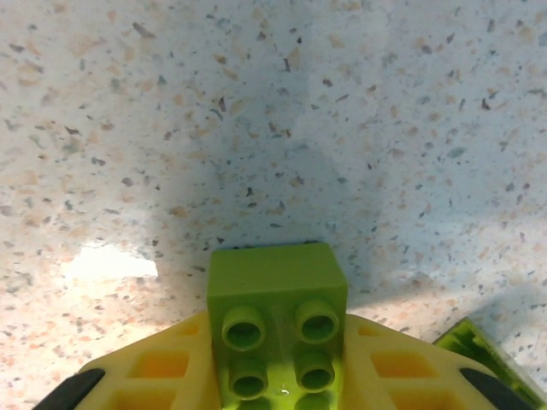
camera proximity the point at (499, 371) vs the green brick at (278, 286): the green brick at (278, 286)
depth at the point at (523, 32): 0.076 meters
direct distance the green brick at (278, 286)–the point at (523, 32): 0.081 meters
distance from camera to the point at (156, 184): 0.081 meters
